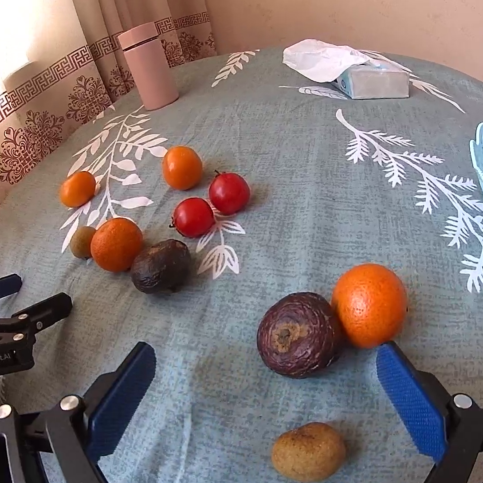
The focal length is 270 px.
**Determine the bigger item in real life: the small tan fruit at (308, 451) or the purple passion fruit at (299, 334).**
The purple passion fruit

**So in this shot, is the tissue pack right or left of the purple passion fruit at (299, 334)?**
Right

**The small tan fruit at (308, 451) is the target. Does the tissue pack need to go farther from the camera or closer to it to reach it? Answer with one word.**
Closer

